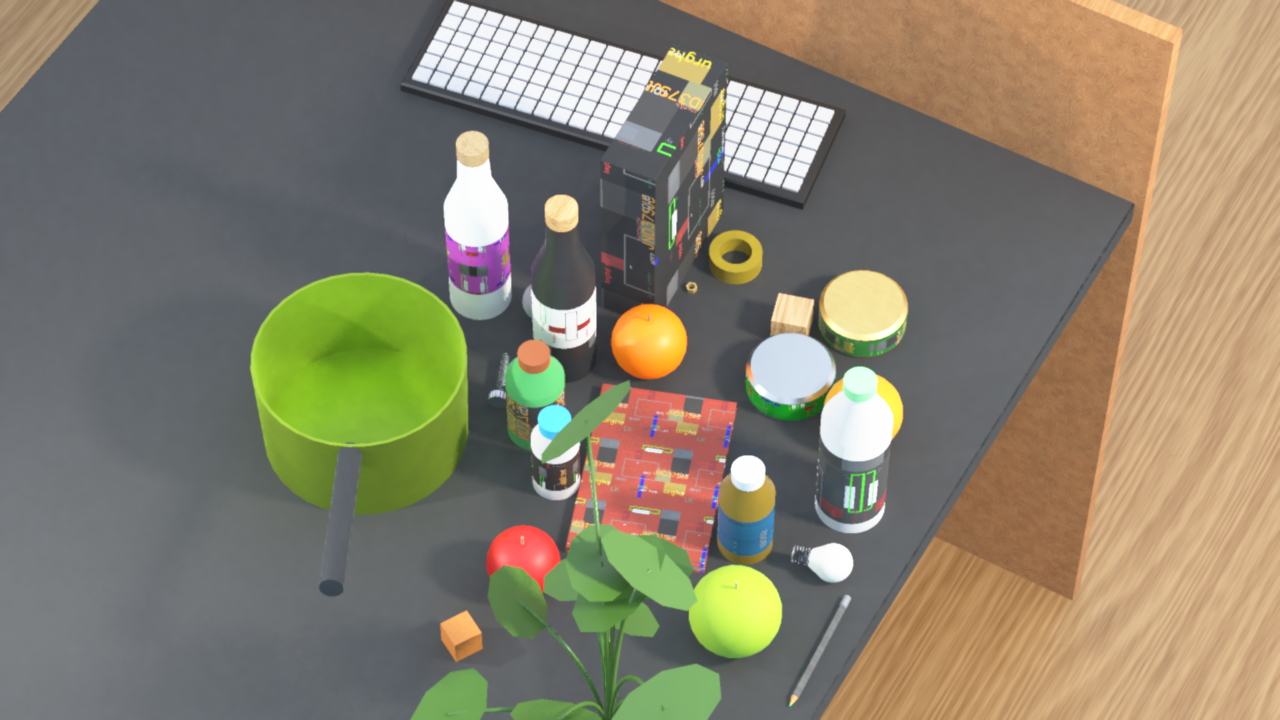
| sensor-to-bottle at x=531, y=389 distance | 3.33 meters |
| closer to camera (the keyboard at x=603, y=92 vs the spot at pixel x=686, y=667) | the spot at pixel x=686, y=667 |
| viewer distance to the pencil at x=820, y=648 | 3.26 meters |
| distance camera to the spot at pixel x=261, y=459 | 3.39 meters |
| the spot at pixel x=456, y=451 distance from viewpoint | 3.37 meters |
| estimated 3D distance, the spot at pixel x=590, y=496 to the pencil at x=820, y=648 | 0.27 meters |
